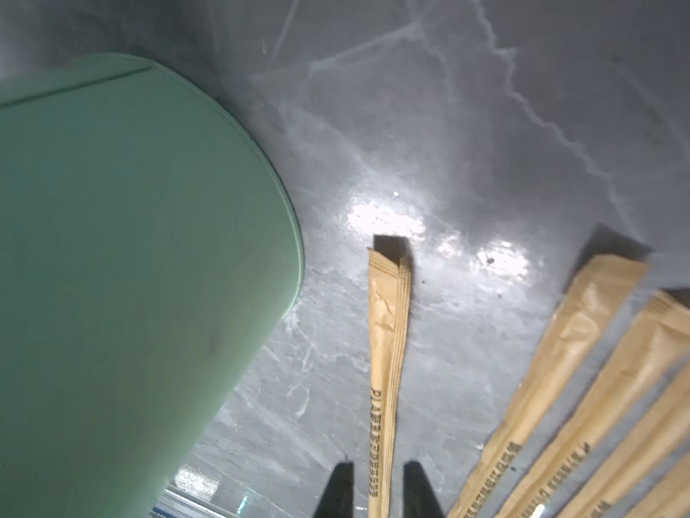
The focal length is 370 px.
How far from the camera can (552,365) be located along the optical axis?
0.382ft

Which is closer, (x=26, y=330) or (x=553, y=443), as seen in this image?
(x=26, y=330)

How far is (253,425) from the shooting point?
21.6 cm

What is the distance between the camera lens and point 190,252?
91 mm

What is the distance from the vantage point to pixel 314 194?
0.117 m

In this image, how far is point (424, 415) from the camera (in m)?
0.156

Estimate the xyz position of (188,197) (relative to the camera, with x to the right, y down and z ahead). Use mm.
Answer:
(-38, -14, 94)

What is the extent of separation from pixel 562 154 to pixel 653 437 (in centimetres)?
10.0

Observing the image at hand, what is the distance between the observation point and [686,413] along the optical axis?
0.355 feet

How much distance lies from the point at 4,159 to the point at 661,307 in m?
0.152

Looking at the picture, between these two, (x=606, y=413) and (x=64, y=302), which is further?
(x=606, y=413)

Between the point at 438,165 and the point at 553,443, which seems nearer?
the point at 438,165

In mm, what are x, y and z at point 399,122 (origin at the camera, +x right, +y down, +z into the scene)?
(15, -32, 96)

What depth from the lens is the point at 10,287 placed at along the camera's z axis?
0.066 metres

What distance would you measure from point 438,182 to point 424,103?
0.019 m

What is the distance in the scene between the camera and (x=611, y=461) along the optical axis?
0.431ft

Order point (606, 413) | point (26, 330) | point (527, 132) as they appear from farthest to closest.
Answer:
point (606, 413) > point (527, 132) > point (26, 330)

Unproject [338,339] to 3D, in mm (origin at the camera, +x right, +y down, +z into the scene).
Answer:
(-2, 30, 150)

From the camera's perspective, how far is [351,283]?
0.131 m

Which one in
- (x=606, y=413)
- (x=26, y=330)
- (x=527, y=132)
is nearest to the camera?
(x=26, y=330)

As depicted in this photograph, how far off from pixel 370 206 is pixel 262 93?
0.042m

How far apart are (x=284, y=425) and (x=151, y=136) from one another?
0.515 feet

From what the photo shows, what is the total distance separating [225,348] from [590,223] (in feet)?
0.324
